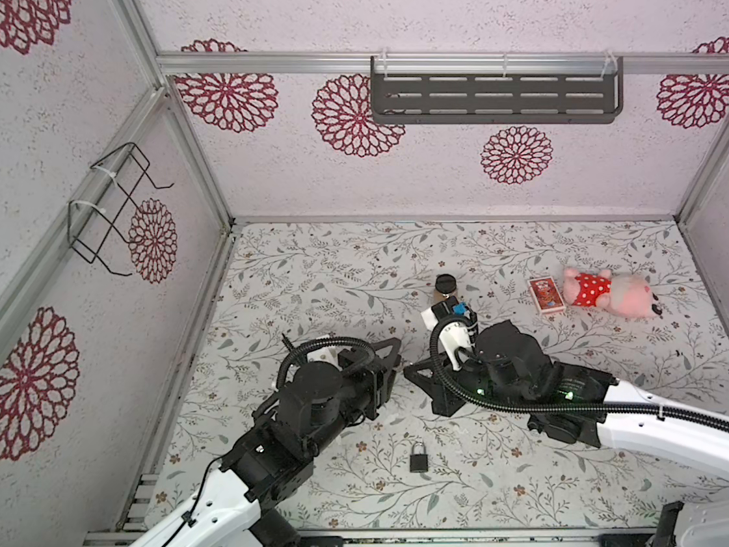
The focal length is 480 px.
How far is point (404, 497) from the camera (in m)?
0.820
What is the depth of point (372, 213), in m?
1.270
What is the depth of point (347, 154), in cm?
113.1
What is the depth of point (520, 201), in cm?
126.3
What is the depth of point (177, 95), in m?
0.999
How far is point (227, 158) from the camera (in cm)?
113.0
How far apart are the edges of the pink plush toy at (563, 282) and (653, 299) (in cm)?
18.7
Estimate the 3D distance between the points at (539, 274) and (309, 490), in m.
0.657
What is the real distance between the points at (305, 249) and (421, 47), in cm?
53.5
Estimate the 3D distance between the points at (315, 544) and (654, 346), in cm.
74.4
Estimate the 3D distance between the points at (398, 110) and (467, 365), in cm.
63.5
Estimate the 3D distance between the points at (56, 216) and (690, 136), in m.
1.229
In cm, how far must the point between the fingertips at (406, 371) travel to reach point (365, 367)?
8.7
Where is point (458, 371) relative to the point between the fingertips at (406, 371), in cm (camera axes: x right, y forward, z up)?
7.3, -7.8, 1.6
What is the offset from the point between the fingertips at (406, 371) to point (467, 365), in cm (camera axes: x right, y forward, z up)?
8.6, -7.6, 2.4
